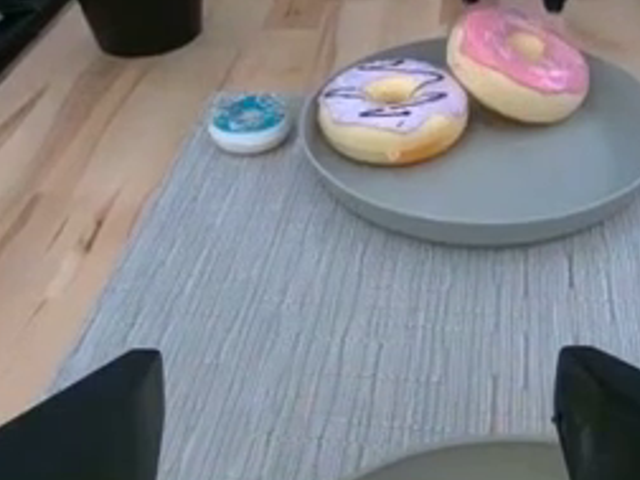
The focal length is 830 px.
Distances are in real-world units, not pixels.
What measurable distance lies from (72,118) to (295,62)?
15.8cm

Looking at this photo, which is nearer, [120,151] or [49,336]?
[49,336]

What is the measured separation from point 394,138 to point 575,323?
0.463 feet

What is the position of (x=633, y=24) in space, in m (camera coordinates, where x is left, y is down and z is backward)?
(-0.217, -0.150, -0.579)

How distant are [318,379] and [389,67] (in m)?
0.217

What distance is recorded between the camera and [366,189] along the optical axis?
17.40 inches

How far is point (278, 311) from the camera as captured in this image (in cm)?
38.0

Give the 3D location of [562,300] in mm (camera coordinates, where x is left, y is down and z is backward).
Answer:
(-107, 27, -370)

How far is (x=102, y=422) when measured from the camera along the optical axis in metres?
0.082

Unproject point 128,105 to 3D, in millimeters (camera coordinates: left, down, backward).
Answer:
(129, -90, -548)

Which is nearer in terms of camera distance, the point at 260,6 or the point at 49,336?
the point at 49,336

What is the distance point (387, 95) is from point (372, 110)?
1.9cm

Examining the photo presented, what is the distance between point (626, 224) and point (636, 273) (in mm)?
37

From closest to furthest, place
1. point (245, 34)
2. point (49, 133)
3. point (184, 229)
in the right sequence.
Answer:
point (184, 229), point (49, 133), point (245, 34)

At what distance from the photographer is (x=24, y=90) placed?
1.898 ft

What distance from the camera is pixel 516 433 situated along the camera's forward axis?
316 millimetres

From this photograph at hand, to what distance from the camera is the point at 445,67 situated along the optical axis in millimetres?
500

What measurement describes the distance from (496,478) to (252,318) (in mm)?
139

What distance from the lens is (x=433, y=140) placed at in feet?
1.463

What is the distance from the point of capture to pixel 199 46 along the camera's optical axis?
2.003ft

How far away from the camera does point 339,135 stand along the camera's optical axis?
0.454 metres

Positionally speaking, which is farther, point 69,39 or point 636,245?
point 69,39

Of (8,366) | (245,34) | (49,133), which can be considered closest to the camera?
(8,366)
